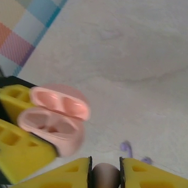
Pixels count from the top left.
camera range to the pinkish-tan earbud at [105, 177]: 8.3 cm
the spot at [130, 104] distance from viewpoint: 40.8 cm
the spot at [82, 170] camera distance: 7.8 cm
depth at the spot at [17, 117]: 17.3 cm
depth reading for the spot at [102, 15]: 57.7 cm
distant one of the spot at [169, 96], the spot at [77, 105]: the spot at [169, 96]
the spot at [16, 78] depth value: 18.3 cm
